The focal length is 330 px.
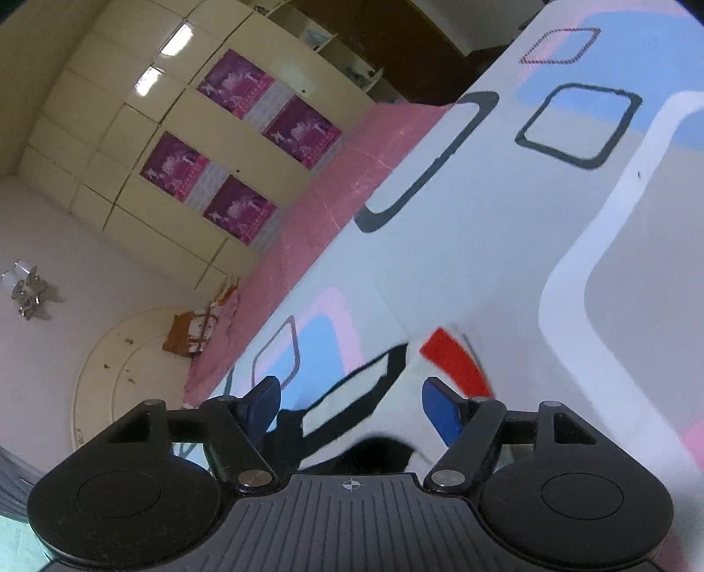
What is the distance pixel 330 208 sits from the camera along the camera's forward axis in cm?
137.4

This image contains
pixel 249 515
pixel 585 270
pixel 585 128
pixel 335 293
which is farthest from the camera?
pixel 335 293

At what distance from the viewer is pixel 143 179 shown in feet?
6.64

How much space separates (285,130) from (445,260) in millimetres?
2358

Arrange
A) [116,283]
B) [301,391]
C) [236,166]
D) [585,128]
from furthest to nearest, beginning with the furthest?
[236,166], [116,283], [301,391], [585,128]

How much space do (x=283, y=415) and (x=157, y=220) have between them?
2.53m

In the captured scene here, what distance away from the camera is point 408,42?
2.30 metres

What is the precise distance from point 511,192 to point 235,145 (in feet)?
7.89

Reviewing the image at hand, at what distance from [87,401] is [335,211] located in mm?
1498

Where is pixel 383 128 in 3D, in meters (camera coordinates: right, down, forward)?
(0.141, -0.847, 1.416)

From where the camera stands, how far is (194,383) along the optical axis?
1650mm

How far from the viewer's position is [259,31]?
5.594 ft

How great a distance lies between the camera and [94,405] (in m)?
1.16

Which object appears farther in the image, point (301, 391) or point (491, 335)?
point (301, 391)

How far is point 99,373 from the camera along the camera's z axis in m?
1.31

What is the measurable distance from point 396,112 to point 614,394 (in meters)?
1.63

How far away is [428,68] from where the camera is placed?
245.7cm

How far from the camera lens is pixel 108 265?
194.5 centimetres

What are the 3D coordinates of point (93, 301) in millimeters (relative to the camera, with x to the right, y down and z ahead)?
(-1677, -16, 1615)

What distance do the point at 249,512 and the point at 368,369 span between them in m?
0.23

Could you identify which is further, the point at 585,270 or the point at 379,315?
the point at 379,315

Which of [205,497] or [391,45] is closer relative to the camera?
[205,497]

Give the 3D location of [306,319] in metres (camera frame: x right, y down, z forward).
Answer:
(-0.064, 0.021, 0.432)
